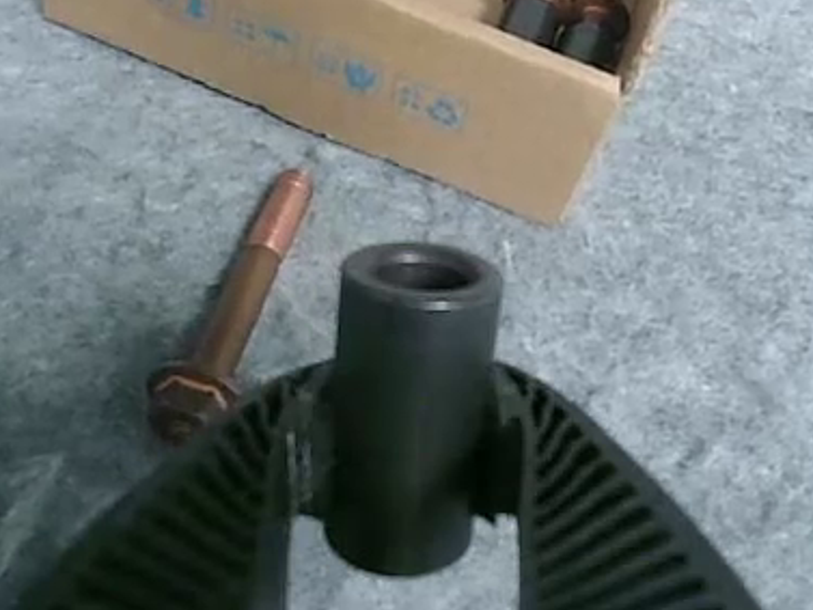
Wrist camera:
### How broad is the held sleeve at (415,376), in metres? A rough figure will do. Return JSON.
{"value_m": 0.02}

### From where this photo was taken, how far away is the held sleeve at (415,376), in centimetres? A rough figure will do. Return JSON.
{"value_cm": 11}

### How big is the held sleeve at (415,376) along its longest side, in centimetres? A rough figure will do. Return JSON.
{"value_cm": 4}

